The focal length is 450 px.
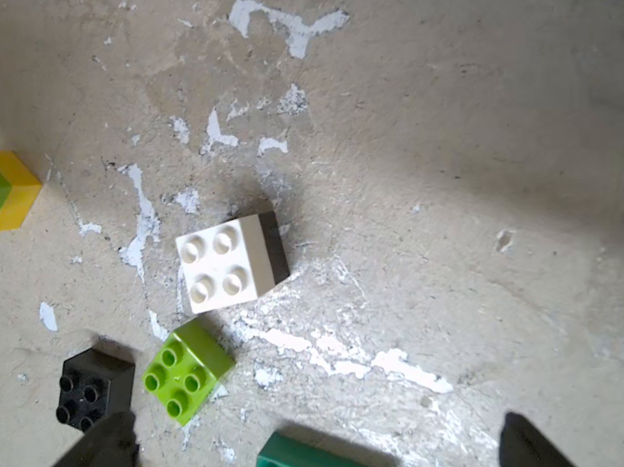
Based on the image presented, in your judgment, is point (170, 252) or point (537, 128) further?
point (170, 252)

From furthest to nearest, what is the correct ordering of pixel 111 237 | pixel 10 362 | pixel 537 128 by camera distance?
pixel 10 362, pixel 111 237, pixel 537 128

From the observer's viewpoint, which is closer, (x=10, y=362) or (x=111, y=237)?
(x=111, y=237)

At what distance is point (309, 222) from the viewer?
217 millimetres

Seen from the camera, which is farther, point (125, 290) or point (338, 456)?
point (125, 290)

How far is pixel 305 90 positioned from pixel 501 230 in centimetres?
10.5

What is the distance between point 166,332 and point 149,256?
0.039 meters

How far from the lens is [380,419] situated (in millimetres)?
218

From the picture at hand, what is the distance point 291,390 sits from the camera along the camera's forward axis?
0.755ft

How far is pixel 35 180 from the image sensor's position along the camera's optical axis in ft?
0.861

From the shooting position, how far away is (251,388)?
23.7 centimetres

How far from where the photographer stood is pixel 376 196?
0.206m

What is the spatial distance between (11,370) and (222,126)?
20.1 centimetres

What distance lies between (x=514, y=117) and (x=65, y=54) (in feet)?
0.788

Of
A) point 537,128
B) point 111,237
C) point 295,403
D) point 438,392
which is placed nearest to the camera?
point 537,128

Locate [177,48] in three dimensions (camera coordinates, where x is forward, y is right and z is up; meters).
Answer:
(0.227, -0.071, 0.091)

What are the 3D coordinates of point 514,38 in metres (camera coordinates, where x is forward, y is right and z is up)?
(0.181, 0.084, 0.076)

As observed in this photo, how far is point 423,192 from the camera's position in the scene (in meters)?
0.199

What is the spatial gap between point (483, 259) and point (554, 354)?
0.147ft

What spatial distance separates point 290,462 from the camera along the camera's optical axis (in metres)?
0.218

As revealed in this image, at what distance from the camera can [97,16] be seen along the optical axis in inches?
9.43

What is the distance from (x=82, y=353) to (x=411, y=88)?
0.221 m

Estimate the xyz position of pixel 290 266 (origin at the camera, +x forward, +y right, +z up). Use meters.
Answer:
(0.222, -0.010, -0.014)
